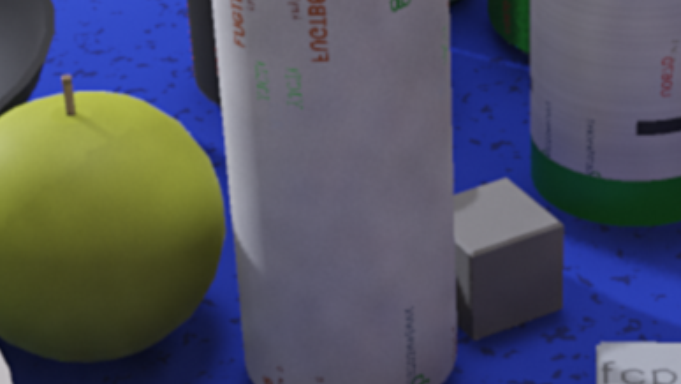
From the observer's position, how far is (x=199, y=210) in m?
0.492

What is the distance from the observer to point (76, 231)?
0.475 meters

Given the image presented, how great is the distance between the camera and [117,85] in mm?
642

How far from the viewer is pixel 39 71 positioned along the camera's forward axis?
0.561 metres

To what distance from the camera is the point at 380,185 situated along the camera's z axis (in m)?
0.450

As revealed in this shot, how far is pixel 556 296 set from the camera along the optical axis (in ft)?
1.706

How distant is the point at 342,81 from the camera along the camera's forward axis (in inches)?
17.11

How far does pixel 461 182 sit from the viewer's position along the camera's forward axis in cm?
58.1

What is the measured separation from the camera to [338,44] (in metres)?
0.430
